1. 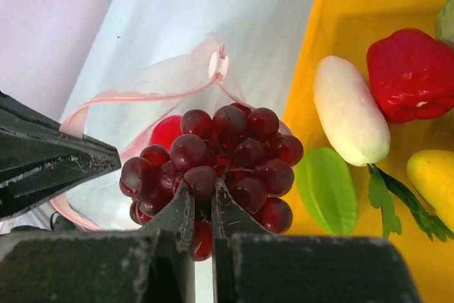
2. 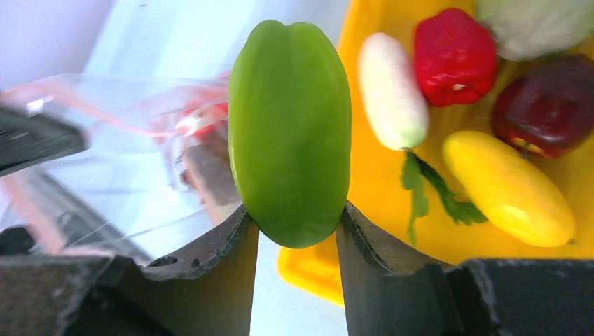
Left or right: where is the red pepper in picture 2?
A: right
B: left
A
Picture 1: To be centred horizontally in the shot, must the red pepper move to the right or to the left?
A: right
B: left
B
